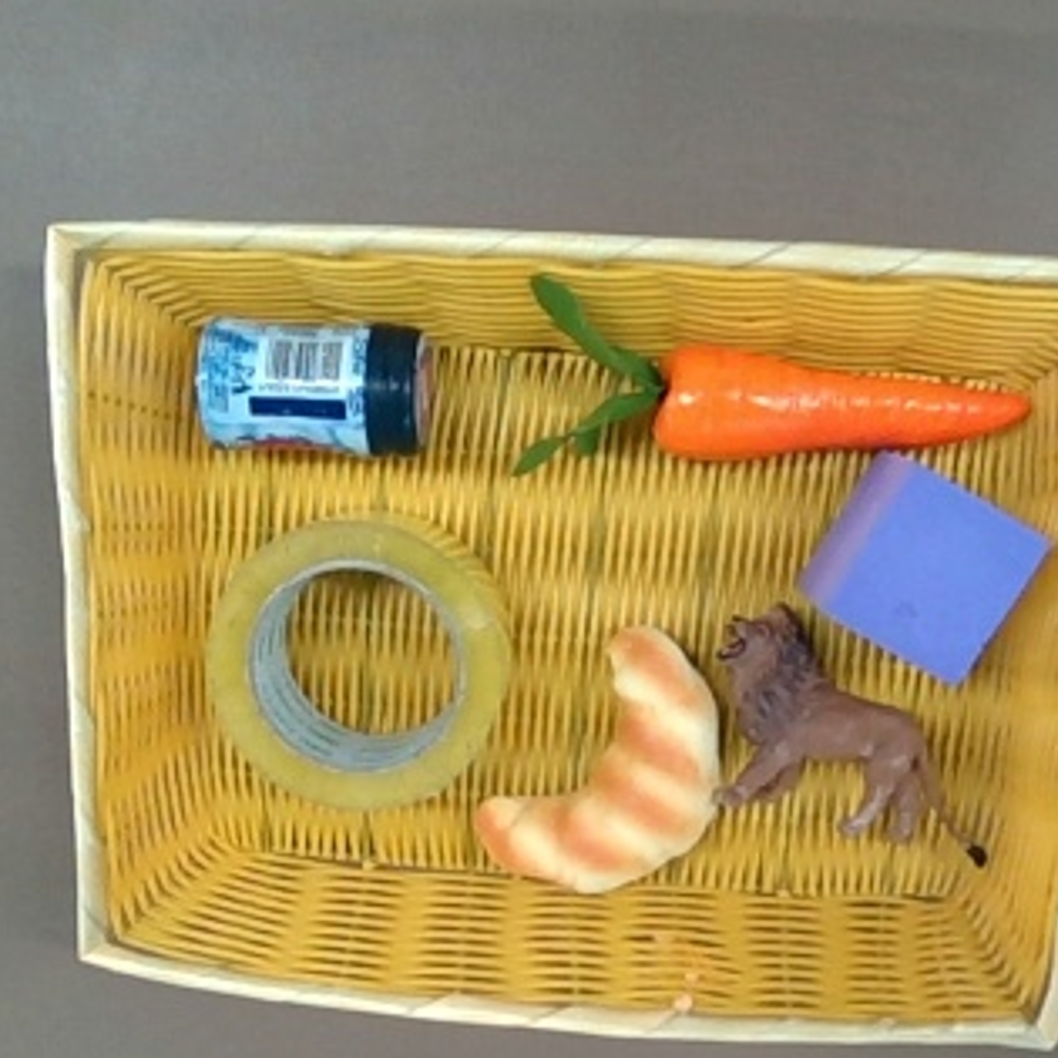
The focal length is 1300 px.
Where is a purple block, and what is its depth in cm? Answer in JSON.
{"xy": [921, 565], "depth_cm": 45.6}
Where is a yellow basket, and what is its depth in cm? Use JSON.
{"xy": [226, 885], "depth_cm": 53.8}
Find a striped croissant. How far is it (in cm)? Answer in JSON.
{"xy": [646, 804], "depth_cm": 50.5}
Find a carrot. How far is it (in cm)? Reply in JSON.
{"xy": [727, 401], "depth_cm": 46.9}
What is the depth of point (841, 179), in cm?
48.4
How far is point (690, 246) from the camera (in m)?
0.429
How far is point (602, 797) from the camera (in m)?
0.514
